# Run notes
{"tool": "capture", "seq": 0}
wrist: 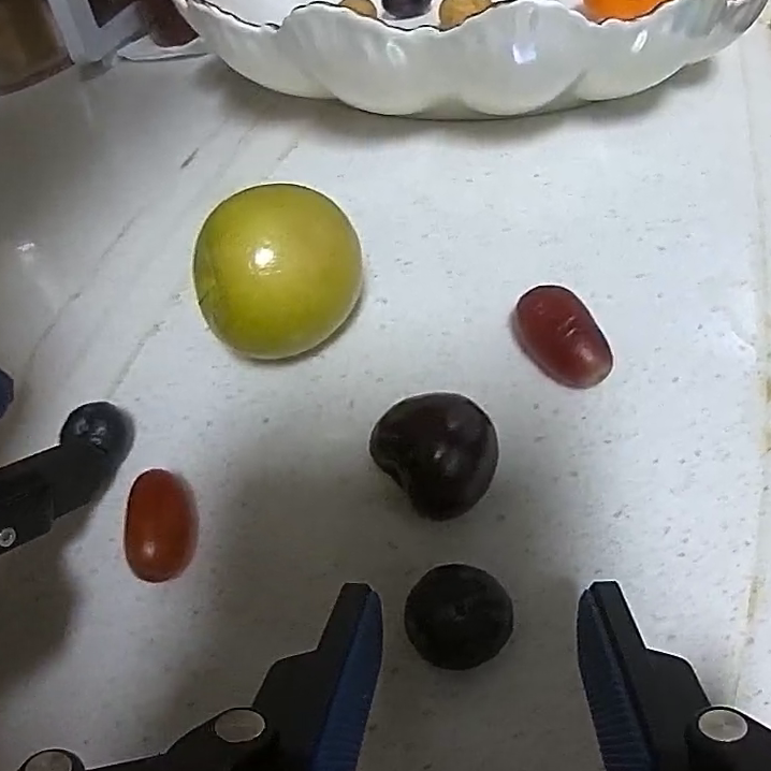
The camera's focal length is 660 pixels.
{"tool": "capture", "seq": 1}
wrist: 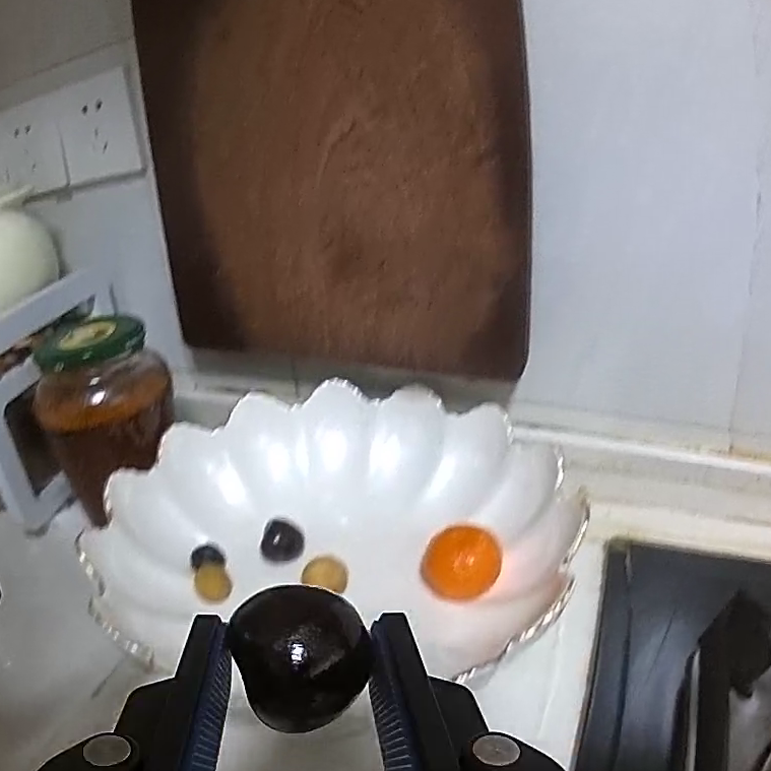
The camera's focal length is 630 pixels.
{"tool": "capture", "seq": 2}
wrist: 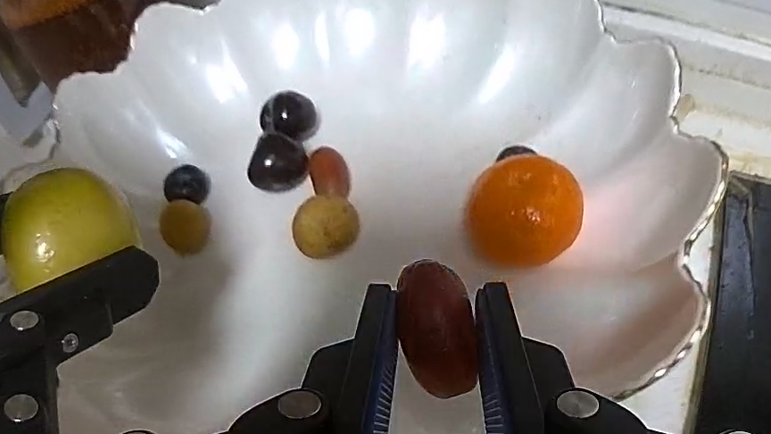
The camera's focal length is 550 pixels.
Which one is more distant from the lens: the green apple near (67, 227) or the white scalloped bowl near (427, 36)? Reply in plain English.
As for the green apple near (67, 227) and the white scalloped bowl near (427, 36), the farther away is the white scalloped bowl.

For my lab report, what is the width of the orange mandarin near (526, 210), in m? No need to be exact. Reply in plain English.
The orange mandarin near (526, 210) is roughly 0.05 meters across.

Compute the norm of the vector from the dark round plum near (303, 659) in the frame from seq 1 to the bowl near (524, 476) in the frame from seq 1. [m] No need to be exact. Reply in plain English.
Straight-line distance, the dark round plum near (303, 659) in the frame from seq 1 to the bowl near (524, 476) in the frame from seq 1: 0.30 meters.

